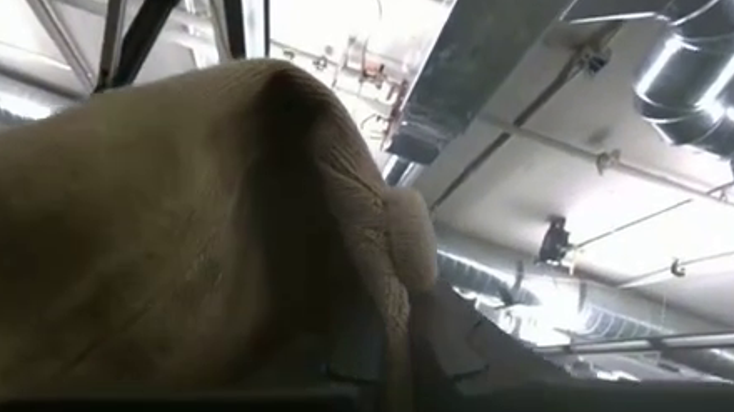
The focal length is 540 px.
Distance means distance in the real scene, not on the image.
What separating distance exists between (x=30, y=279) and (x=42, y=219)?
12 mm

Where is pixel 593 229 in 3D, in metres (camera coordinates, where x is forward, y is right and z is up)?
(4.280, 1.724, -0.174)

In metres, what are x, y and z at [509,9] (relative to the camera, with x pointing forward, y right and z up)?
(1.991, 0.520, 0.723)

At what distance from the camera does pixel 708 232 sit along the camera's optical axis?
12.568 feet

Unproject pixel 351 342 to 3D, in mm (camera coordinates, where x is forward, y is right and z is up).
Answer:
(68, -2, -17)

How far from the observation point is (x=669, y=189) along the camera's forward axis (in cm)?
354.6

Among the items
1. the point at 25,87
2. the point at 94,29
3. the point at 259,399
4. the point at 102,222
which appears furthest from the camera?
the point at 25,87

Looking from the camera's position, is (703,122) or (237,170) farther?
(703,122)

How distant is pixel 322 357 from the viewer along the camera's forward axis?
0.064 m

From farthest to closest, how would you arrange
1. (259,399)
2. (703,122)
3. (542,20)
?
(703,122)
(542,20)
(259,399)

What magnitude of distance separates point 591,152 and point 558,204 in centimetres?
72.1

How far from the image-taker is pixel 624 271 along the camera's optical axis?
4703 mm

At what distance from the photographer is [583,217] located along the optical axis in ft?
13.703

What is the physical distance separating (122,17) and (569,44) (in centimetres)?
250.0

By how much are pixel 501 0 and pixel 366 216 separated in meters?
2.059

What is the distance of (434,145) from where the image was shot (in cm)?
311.0

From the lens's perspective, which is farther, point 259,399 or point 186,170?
point 186,170

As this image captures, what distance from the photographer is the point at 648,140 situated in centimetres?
321.8

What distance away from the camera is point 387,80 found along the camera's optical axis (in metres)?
3.350

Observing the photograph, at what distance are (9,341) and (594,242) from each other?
4734 millimetres

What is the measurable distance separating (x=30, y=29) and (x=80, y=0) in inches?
29.75

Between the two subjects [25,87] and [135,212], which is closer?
[135,212]

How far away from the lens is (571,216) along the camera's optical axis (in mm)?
4216
